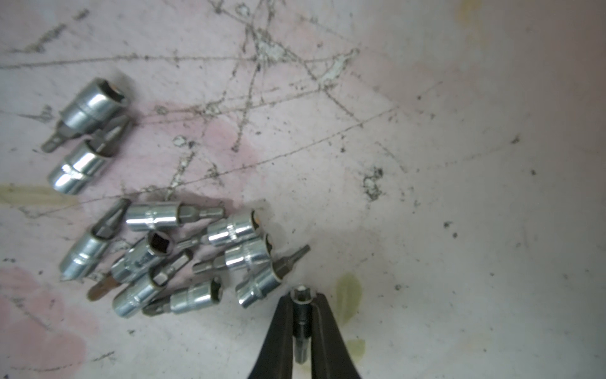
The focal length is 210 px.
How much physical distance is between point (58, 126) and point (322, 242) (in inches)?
4.11

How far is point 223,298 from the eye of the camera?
95mm

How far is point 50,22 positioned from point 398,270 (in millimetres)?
161

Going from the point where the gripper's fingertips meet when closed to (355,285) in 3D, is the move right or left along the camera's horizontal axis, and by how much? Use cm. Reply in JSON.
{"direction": "right", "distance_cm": 2.5}

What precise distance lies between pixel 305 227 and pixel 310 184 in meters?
0.018

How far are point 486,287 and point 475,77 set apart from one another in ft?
0.291

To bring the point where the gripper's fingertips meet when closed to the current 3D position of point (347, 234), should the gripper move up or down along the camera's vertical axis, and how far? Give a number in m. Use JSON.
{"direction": "up", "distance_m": 0.031}

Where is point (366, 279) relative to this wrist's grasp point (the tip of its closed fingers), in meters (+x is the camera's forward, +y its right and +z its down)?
(0.002, 0.030, -0.010)

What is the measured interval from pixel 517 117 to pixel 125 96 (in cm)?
15.4

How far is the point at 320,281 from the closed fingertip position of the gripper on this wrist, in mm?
13

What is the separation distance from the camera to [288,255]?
0.305 feet

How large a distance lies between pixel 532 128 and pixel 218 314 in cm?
15.5

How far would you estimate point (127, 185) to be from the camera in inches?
3.33

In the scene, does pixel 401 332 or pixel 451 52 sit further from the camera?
pixel 401 332

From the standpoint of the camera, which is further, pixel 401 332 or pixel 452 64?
pixel 401 332

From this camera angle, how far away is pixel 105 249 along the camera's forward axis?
83 millimetres

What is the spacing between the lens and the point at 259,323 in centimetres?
9.8

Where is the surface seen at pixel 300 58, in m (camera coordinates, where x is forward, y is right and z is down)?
(0.079, 0.000, -0.044)

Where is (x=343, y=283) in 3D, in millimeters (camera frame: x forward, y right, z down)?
(97, 20, 42)

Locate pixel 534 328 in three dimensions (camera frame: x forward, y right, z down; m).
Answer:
(0.106, 0.117, 0.067)

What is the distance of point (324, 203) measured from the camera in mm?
90

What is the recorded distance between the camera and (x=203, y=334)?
3.85 inches

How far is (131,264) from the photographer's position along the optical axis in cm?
8.0

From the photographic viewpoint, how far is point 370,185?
89mm

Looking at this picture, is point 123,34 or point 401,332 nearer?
point 123,34
